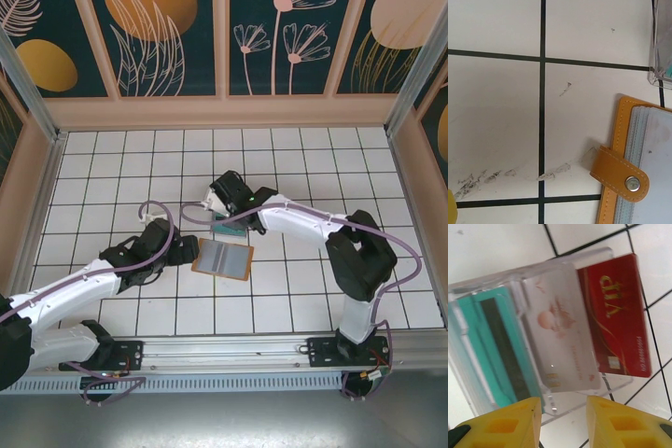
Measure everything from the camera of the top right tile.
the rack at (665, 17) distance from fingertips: 175 mm
